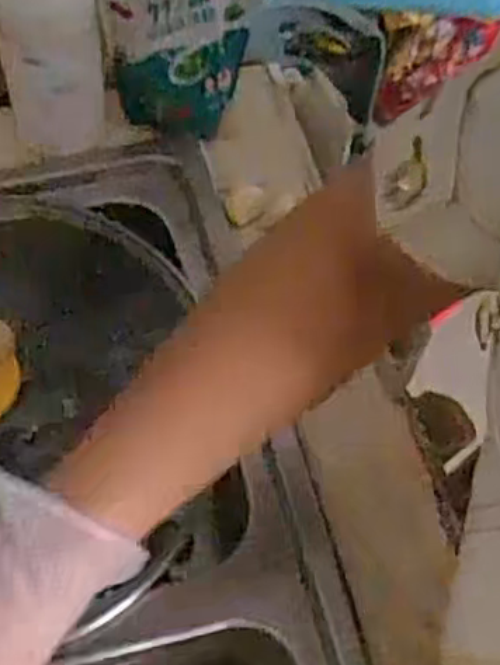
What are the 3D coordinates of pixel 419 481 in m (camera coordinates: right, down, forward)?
(0.107, 0.095, 0.580)

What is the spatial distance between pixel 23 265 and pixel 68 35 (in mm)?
162

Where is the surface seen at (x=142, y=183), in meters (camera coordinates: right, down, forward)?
(-0.079, -0.110, 0.667)

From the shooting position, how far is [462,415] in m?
0.634

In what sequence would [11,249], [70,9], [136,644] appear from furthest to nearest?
1. [11,249]
2. [70,9]
3. [136,644]

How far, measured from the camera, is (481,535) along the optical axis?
33.5cm

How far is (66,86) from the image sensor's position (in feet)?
2.057

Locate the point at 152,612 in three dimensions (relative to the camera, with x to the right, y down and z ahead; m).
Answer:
(-0.057, 0.163, 0.531)

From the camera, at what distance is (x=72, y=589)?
385 millimetres

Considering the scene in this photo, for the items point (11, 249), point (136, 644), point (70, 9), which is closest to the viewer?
point (136, 644)

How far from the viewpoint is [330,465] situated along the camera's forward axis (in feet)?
1.865

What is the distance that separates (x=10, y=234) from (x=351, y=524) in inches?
12.34

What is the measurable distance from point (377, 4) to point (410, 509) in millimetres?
638

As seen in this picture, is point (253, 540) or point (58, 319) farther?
point (58, 319)

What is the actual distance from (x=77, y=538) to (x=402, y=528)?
255 mm

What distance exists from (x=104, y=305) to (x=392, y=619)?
28.9 cm

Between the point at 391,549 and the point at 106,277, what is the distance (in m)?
0.273

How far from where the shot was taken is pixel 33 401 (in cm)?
63.9

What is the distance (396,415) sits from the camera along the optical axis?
58.3cm

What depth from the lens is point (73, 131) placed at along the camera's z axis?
65.4cm

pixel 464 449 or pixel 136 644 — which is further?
pixel 464 449

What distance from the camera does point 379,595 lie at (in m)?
0.555

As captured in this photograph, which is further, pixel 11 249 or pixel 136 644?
pixel 11 249
